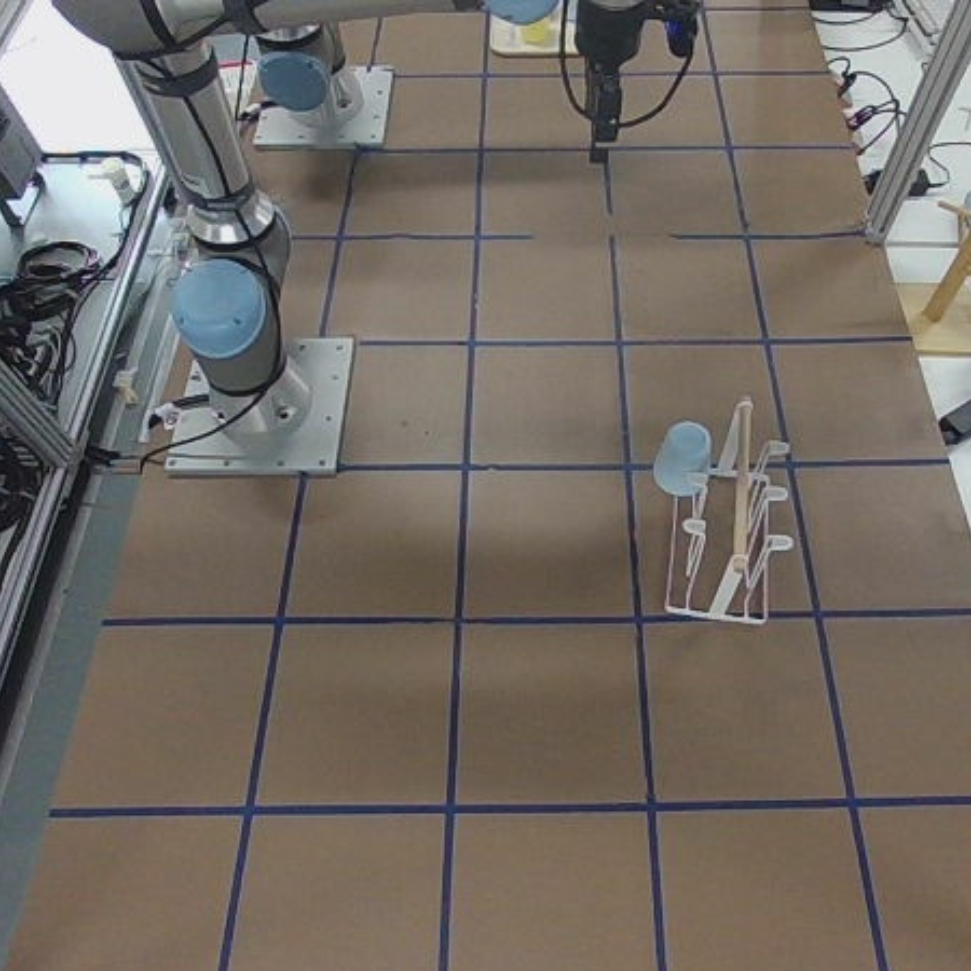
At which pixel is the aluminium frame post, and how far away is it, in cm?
(931, 117), 119.3 cm
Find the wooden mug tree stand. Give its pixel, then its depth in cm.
(950, 313), 139.6 cm
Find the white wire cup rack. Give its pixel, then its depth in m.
(721, 534), 1.114 m
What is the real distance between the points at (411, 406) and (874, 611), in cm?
73.4
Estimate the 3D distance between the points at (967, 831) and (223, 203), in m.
1.190
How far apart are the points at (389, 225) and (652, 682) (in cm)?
94.5
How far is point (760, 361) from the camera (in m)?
1.274
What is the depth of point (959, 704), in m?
1.001
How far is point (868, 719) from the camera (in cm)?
99.2
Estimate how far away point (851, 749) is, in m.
0.974
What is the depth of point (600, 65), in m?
0.873
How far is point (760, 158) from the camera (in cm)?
152.1
